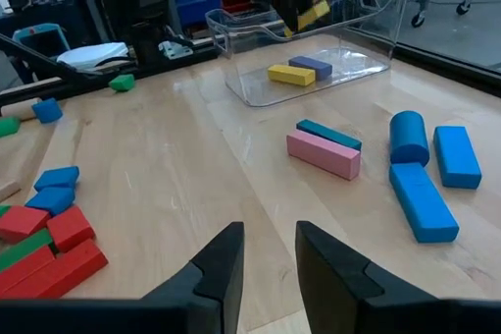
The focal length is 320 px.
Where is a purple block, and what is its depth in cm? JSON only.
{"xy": [312, 66], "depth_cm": 46.7}
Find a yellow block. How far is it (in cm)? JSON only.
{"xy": [291, 74], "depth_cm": 46.3}
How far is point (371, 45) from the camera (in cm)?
44.1
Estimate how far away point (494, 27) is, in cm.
289.6
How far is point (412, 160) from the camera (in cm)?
27.1
